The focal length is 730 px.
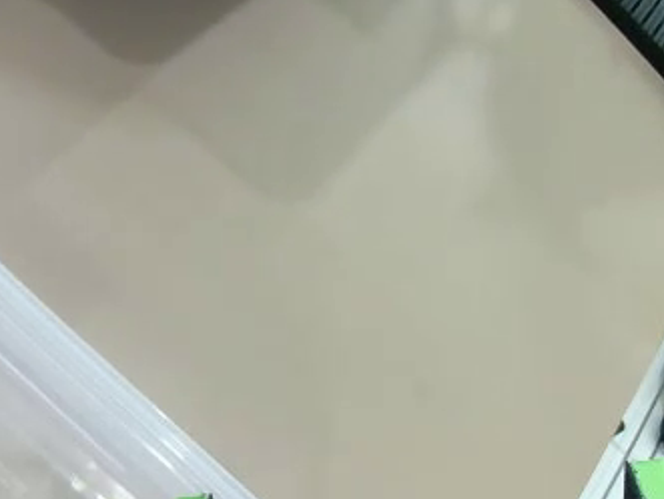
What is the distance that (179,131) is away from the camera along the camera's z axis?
474 mm

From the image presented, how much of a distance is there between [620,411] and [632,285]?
0.110 metres

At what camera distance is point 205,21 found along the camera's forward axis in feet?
1.664

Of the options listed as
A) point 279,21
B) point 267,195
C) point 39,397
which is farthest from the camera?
point 279,21

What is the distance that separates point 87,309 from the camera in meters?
0.418

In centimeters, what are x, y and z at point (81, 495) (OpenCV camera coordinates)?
(-14.4, 13.9, 38.4)

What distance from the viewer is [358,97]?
53.2cm

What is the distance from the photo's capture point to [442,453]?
471 millimetres

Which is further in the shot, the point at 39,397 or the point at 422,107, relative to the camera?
the point at 422,107

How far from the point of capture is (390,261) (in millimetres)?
500

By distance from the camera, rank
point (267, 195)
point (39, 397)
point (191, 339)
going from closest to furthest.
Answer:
point (39, 397) < point (191, 339) < point (267, 195)

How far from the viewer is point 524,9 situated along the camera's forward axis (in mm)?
627

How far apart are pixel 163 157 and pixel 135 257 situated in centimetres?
7.1

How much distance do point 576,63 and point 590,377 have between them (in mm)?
289

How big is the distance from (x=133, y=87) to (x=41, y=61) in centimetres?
6.7

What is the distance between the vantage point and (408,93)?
0.549 meters

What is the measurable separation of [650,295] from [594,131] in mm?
153

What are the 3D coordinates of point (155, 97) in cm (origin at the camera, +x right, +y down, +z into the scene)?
(-11.9, -10.3, 47.5)

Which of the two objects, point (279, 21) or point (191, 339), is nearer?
point (191, 339)

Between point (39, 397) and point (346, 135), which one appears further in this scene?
point (346, 135)

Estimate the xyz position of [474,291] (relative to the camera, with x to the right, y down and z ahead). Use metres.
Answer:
(0.103, 0.030, 0.518)

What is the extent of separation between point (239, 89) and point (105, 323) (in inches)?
7.42

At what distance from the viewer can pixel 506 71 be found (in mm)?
594
